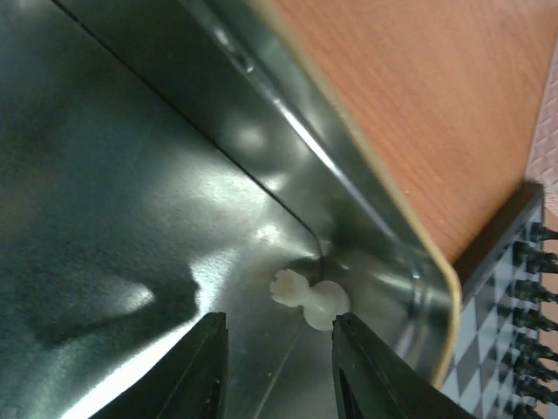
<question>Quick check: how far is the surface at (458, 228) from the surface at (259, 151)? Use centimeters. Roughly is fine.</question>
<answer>My estimate is 19 cm.</answer>
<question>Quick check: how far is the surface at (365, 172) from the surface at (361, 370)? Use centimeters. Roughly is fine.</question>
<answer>My estimate is 4 cm.</answer>
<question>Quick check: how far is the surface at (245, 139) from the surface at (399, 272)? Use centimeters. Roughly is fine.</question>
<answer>My estimate is 6 cm.</answer>
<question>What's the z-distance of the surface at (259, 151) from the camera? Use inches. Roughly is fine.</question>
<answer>About 3 in from the camera.</answer>
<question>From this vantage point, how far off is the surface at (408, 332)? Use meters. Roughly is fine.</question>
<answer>The surface at (408, 332) sits about 0.10 m away.</answer>
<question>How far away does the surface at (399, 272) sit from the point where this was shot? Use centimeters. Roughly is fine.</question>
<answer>10 cm or so.</answer>
